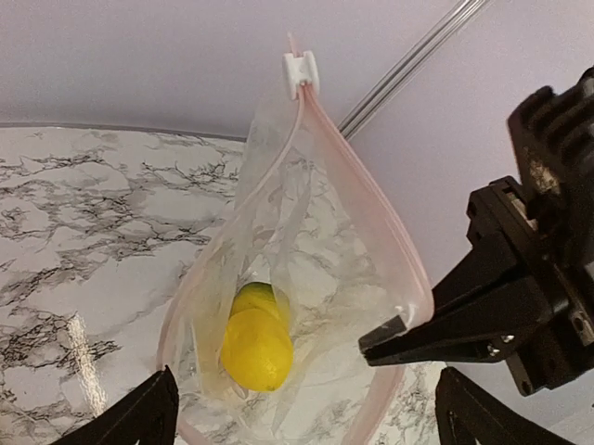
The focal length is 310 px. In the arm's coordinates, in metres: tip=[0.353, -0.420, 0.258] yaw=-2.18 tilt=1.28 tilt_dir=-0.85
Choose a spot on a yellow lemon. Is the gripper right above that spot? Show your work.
Yellow lemon: pixel (256, 351)
Where the gripper would land: (151, 428)
Offset right in the picture ≈ 0.067 m
Offset up in the picture ≈ 0.081 m
Picture right, in the arm's axes = (cos(yaw), sin(yaw)) = (cos(-2.18), sin(-2.18)) = (-0.572, -0.820)
Picture up, in the arm's axes = (-sin(yaw), cos(yaw)) = (0.820, -0.572)
Move = offset right × picture right + offset up × picture up = 0.067 × (-0.572, -0.820) + 0.081 × (0.820, -0.572) = (0.028, -0.101) m
Goal = tip + move = (0.353, -0.420) + (0.028, -0.101) = (0.381, -0.521) m
Distance to move = √(0.028² + (-0.101)²) = 0.105 m
Lined up (within 0.02 m)? 0.105 ≥ 0.02, so no
